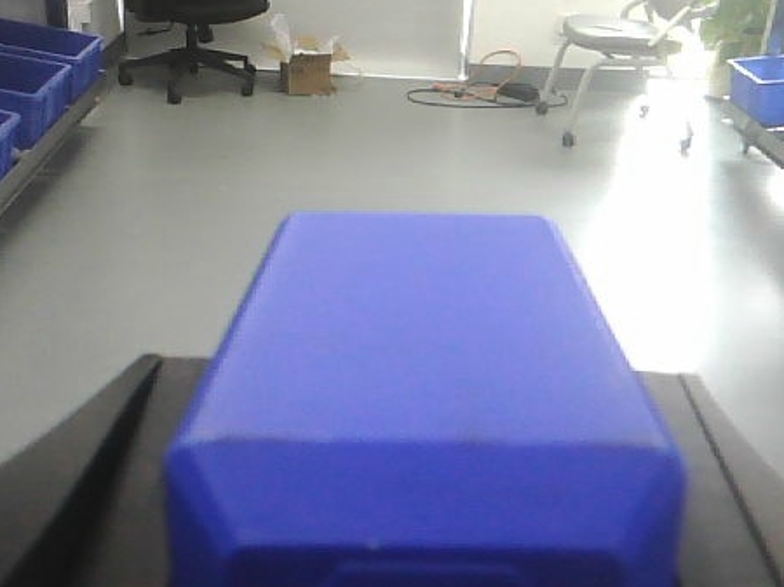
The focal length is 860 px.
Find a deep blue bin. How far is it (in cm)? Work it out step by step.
Pixel: (422, 453)
Endpoints: (168, 453), (676, 453)
Span in the image = 676 - 168 = 508 px
Physical span ≈ 4.2 cm
Distance from the camera = focal length * physical span / span in the image = 860 * 4.2 / 508 = 7.1 cm
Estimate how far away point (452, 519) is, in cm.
6.5
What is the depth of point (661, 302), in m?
2.244
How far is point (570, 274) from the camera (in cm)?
10.3
